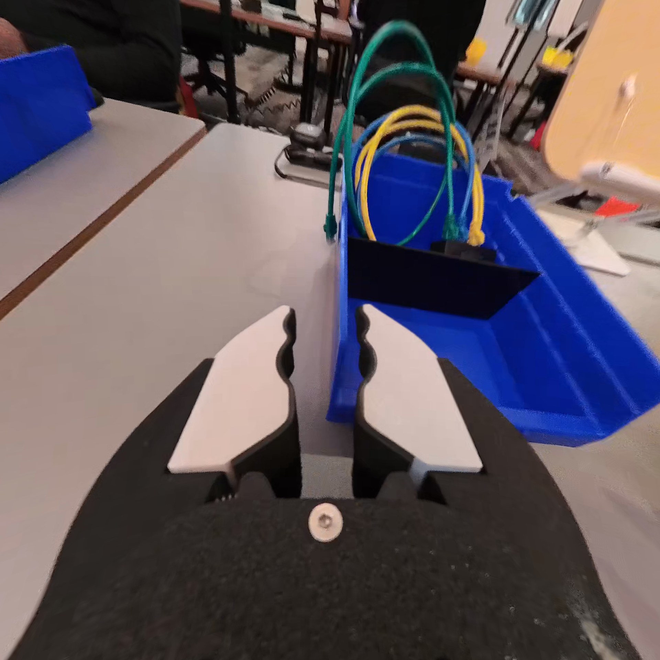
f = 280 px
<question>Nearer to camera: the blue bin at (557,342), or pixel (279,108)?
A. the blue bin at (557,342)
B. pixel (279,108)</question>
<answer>A</answer>
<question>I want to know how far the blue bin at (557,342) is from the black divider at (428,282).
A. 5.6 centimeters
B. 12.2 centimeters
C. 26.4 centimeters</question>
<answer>B</answer>
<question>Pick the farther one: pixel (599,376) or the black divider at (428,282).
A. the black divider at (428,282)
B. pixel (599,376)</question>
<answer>A</answer>
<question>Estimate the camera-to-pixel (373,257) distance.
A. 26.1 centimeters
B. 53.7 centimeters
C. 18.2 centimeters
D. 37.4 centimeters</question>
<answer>A</answer>
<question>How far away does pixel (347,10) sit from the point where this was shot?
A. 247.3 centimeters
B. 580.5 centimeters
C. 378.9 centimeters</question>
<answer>A</answer>
